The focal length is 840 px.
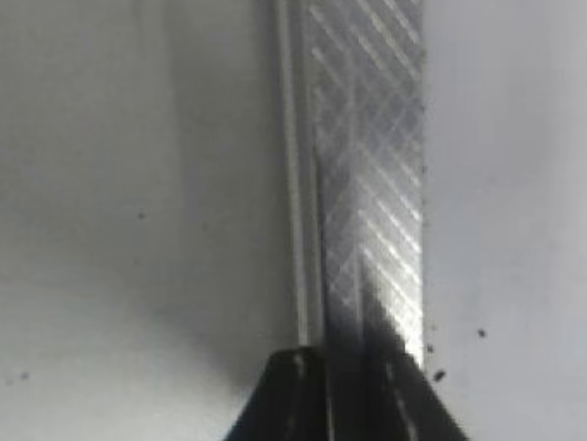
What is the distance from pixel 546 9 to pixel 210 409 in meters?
0.073

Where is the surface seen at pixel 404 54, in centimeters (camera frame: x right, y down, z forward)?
(1.4, -2.1, 10.6)

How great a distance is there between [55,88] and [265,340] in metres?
0.045

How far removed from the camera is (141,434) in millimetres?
121

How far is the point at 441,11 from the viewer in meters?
0.109

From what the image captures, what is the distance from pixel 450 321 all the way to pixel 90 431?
0.175 feet

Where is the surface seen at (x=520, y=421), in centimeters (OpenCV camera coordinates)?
(3.6, 3.2, 13.4)

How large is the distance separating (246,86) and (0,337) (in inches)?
1.78

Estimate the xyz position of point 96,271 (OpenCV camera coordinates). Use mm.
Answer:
(-26, 7, 111)

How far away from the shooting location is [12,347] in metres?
0.112

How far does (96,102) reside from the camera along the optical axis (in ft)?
0.342

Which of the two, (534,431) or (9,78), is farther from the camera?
(534,431)

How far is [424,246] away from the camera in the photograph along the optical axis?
116 mm

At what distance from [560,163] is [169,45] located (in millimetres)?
58

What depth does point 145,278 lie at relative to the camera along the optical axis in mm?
114

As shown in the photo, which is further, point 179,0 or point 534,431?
point 534,431

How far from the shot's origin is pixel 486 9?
110 mm

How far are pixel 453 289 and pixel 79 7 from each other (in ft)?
0.210

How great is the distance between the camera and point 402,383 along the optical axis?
105 millimetres

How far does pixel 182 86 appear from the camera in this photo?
0.107 metres
